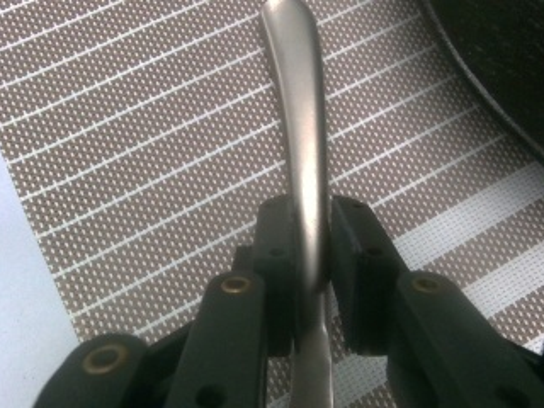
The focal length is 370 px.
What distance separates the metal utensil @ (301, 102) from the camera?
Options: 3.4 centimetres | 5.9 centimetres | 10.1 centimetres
10.1 centimetres
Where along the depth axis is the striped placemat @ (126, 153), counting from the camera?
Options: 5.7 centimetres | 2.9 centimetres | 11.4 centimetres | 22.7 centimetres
11.4 centimetres
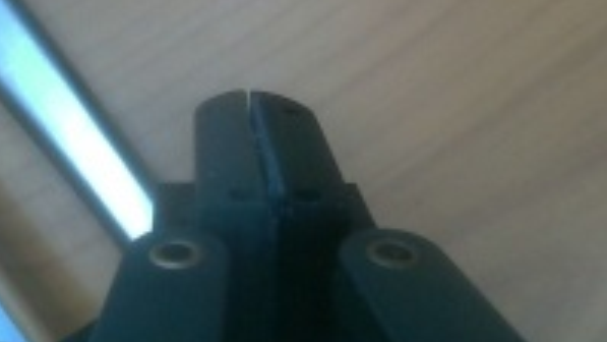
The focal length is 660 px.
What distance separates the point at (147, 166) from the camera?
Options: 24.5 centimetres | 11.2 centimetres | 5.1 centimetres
11.2 centimetres
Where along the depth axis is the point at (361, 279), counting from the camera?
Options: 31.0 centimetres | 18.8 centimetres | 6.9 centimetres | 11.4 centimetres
6.9 centimetres
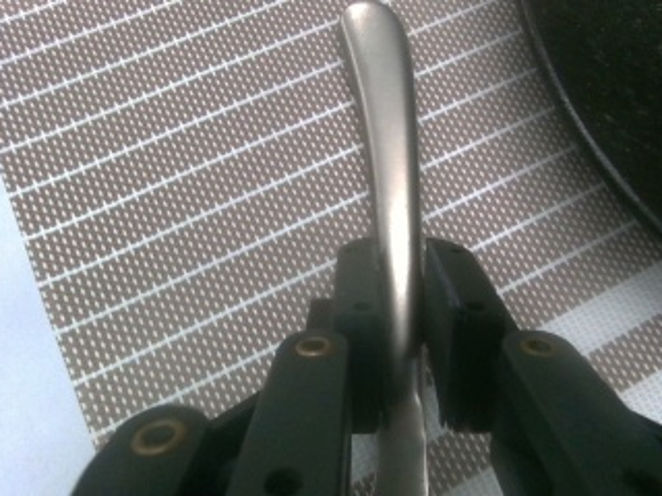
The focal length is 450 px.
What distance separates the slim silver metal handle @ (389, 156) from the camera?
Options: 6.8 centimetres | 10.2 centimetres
10.2 centimetres
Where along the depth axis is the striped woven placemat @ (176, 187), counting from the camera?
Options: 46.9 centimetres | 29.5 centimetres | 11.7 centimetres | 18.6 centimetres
11.7 centimetres
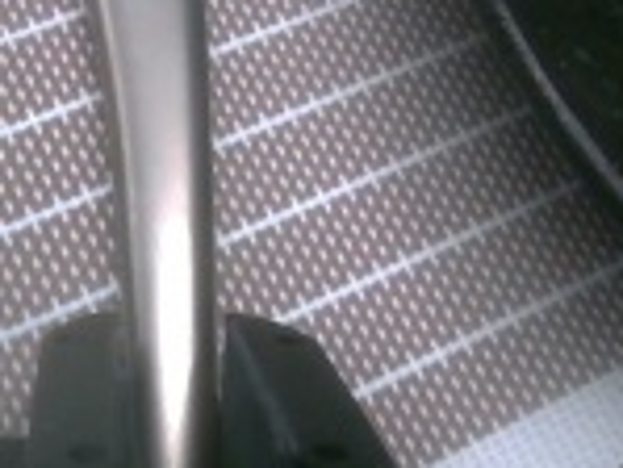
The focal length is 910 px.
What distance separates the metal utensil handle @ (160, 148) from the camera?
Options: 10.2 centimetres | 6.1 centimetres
10.2 centimetres
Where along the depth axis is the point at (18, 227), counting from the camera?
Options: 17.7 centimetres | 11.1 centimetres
11.1 centimetres
